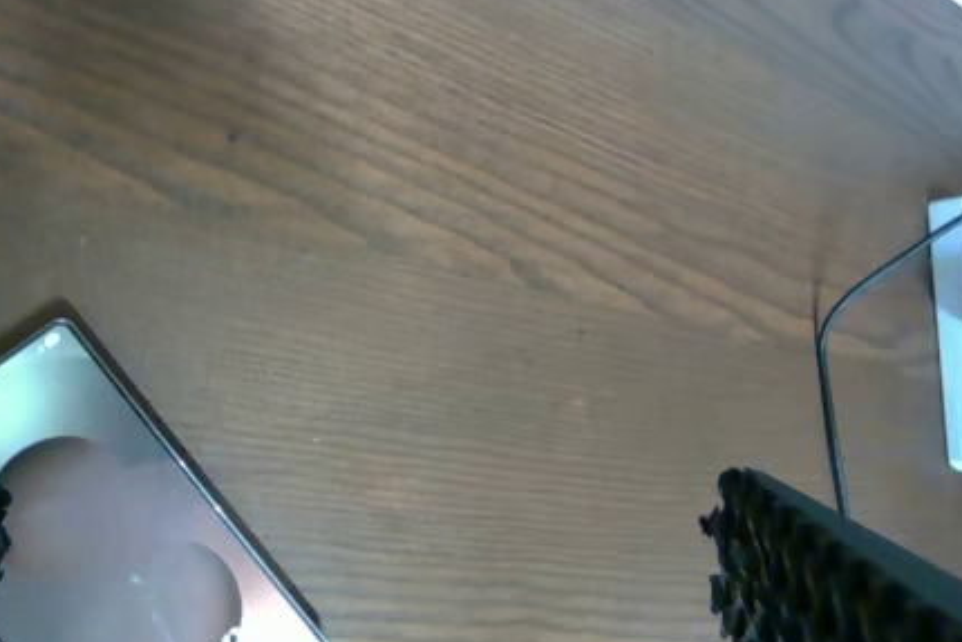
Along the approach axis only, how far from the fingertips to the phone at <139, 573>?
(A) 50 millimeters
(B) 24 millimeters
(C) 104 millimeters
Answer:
C
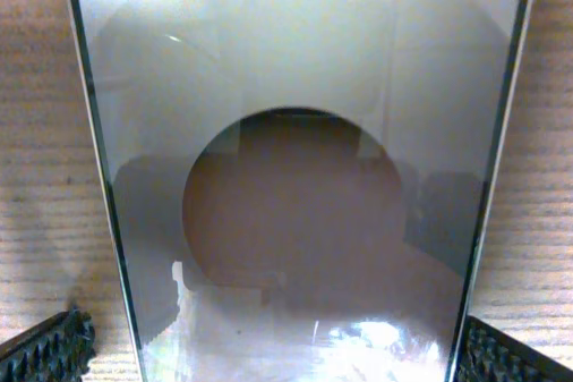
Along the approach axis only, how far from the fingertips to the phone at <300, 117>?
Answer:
7 millimeters
